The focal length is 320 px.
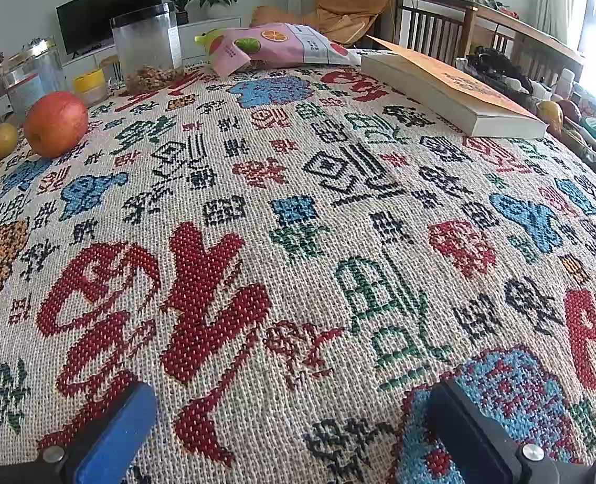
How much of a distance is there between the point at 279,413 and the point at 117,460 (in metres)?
0.058

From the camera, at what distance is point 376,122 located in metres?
0.264

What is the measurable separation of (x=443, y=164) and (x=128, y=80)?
0.396 meters

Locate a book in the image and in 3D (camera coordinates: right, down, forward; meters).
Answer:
[448, 90], at (0.151, -0.158, 0.277)

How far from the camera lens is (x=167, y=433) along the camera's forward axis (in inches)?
3.69

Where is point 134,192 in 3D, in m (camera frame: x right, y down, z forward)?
(-0.109, -0.037, 0.197)

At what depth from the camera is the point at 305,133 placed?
24.6 centimetres

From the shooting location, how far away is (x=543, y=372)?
0.107 metres

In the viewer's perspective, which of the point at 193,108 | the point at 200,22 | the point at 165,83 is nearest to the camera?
the point at 193,108

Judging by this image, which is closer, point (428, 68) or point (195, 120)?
point (195, 120)

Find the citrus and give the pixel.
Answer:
[2,140]

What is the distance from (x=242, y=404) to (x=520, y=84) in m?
0.754

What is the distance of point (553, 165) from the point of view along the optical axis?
9.84 inches

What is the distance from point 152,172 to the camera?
0.695 ft

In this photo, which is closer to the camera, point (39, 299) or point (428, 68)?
point (39, 299)

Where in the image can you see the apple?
[56, 123]

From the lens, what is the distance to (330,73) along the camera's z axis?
37.6 cm

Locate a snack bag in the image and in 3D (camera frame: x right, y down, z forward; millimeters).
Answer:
(280, 46), at (-20, -252, 358)

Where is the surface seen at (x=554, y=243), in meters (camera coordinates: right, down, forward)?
(0.172, -0.007, 0.167)

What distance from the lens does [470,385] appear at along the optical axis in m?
0.106

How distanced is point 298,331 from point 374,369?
34 millimetres
